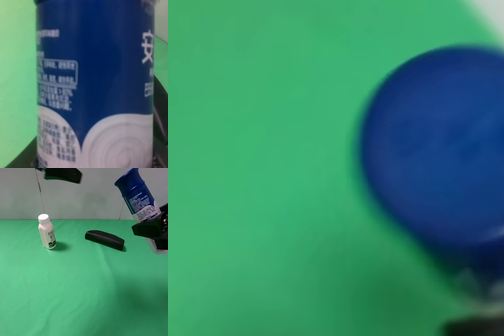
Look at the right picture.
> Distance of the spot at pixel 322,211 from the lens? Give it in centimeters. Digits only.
55.3
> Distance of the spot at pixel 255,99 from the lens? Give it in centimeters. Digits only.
56.0
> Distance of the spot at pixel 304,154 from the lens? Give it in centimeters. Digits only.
56.4
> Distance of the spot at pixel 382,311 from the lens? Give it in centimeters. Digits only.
54.7
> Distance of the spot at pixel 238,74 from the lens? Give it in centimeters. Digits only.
56.1
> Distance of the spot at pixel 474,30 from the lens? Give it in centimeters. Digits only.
72.5
